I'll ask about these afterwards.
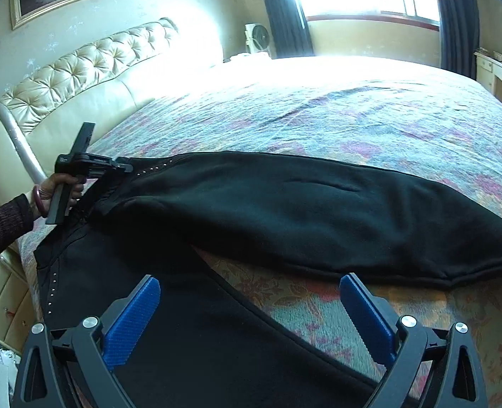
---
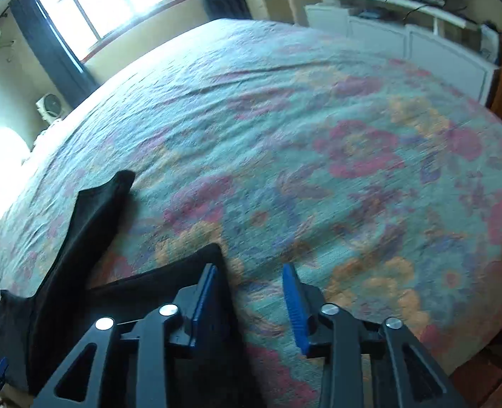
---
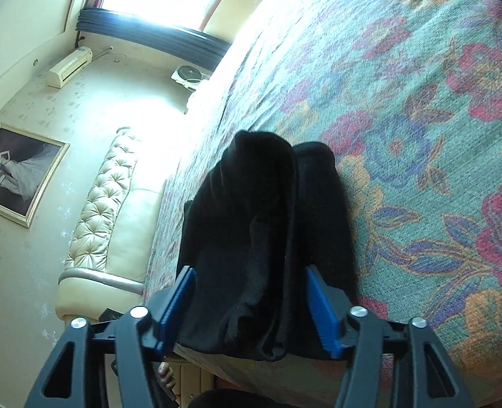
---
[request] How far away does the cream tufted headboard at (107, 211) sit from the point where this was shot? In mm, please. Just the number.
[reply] 1205
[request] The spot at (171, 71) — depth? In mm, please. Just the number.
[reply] 2582
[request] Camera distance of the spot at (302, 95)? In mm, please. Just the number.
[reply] 250
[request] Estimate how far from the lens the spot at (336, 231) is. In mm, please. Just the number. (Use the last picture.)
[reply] 132
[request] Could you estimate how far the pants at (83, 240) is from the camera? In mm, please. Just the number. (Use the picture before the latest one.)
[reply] 182
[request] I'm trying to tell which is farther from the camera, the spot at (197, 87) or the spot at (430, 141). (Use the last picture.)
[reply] spot at (197, 87)
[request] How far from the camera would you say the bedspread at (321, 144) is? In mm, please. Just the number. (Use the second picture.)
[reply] 189
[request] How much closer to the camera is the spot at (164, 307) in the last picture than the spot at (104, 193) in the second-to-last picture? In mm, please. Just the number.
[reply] 141
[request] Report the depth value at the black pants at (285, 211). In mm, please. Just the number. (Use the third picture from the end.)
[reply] 234
